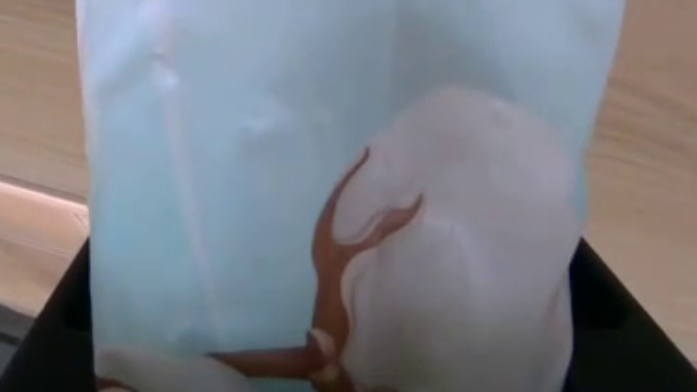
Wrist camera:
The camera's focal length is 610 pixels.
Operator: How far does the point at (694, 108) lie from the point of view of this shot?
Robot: About 356 mm
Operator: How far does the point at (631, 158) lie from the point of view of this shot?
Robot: About 342 mm
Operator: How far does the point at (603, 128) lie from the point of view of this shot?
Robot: About 347 mm
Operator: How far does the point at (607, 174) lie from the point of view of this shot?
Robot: About 337 mm
